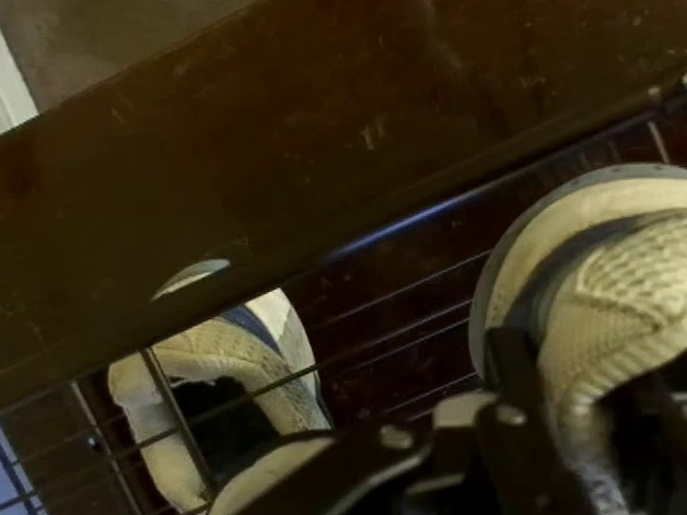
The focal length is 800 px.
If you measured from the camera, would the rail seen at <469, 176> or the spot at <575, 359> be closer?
the spot at <575, 359>
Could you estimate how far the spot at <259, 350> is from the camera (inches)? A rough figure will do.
approximately 15 in
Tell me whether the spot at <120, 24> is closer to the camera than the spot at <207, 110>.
no
